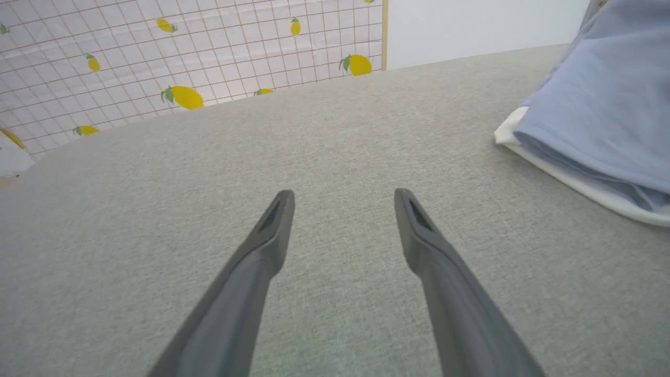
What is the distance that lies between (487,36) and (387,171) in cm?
126.5

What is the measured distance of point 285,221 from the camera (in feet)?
0.30

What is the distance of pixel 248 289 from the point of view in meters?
0.07

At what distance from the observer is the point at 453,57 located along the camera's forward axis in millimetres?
1116

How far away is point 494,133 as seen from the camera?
9.40 inches

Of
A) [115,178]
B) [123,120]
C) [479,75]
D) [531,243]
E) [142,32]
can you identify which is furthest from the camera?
[123,120]

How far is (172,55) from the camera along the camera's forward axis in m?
0.71

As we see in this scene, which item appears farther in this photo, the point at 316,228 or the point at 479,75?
the point at 479,75

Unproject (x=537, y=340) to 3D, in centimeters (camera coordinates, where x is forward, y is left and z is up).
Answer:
(12.8, -10.7, -8.5)

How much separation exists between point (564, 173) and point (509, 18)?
1.27 meters

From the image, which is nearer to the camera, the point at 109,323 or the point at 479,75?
the point at 109,323

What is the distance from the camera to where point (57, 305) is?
0.16m

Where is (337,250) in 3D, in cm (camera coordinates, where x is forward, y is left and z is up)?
(16.7, -0.2, -4.6)

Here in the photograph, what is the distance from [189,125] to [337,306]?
0.29 m

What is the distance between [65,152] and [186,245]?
0.30 meters

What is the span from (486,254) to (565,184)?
10.1 centimetres

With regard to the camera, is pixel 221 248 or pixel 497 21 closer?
pixel 221 248

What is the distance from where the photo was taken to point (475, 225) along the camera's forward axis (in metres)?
0.17

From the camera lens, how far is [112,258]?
179mm

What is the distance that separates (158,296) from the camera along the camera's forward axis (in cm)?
15.7

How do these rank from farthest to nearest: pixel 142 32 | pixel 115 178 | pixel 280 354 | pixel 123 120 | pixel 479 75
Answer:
pixel 123 120 > pixel 142 32 > pixel 479 75 > pixel 115 178 > pixel 280 354

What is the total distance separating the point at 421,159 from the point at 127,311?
0.776 ft

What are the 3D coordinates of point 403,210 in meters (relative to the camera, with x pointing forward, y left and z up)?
(0.093, -0.025, -0.011)
